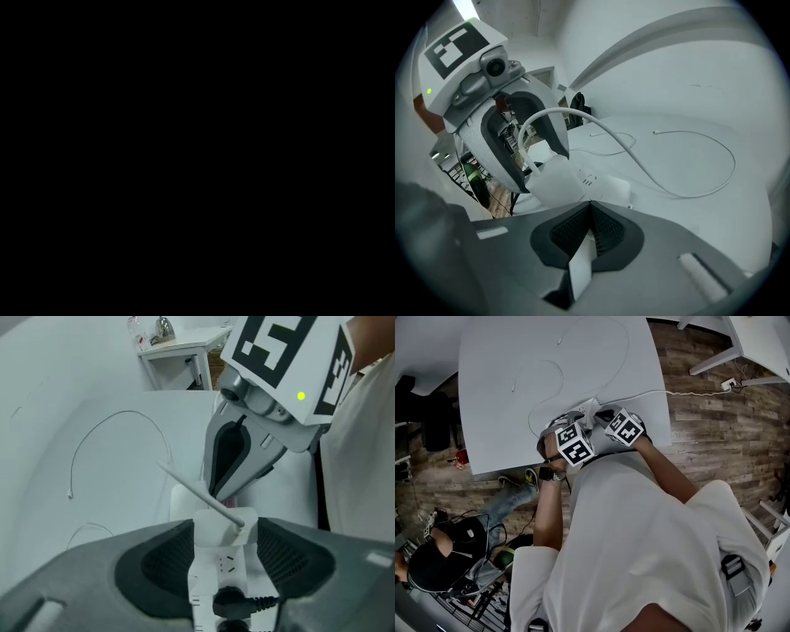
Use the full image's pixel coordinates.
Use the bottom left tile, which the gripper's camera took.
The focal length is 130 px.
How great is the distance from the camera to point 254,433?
11.6cm

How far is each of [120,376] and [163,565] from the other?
1.180 m

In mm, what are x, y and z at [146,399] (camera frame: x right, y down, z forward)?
(-170, -229, 385)

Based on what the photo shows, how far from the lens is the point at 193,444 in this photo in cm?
26.3

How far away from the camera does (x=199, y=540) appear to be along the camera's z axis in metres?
0.084

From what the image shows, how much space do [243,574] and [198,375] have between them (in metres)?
2.103

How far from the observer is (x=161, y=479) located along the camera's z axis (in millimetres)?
253

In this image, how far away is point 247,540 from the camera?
0.079 meters

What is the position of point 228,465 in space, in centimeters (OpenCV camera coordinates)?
(3.7, -1.0, 15.8)

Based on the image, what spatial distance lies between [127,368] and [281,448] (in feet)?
3.949

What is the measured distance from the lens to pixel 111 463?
304mm

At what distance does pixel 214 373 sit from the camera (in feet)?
5.726

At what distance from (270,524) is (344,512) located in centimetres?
16.0

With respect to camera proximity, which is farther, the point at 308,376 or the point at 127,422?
the point at 127,422

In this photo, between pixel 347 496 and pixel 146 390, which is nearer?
pixel 347 496

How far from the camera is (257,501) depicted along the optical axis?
0.190 metres
